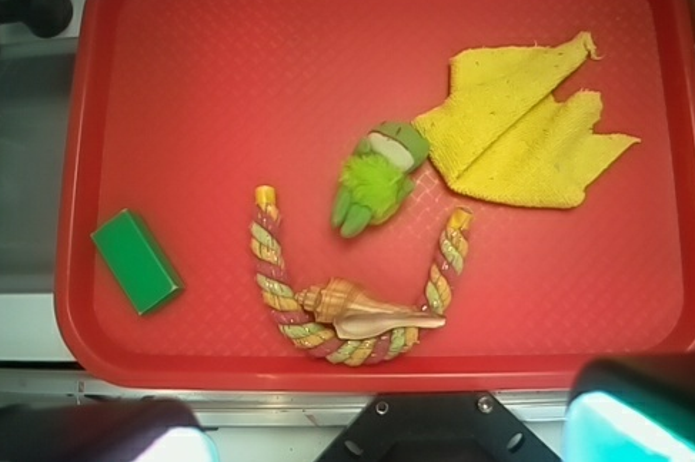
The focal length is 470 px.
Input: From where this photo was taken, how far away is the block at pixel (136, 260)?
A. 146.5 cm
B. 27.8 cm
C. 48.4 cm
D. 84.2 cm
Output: B. 27.8 cm
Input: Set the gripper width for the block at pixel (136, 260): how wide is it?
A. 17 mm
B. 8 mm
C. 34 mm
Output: C. 34 mm
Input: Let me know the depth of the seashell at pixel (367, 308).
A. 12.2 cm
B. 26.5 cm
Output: B. 26.5 cm
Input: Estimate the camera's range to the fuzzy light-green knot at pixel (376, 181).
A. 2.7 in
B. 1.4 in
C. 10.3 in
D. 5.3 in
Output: C. 10.3 in
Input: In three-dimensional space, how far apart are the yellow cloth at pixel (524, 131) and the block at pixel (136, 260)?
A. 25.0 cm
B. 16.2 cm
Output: A. 25.0 cm
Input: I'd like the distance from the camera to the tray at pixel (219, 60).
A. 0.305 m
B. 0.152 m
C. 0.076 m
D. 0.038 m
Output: A. 0.305 m
